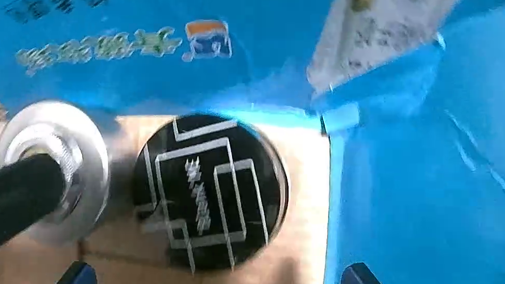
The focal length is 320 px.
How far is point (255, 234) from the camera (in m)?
0.156
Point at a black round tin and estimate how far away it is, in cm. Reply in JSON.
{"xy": [211, 191], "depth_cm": 15.8}
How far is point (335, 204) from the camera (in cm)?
15.7
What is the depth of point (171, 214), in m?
0.164
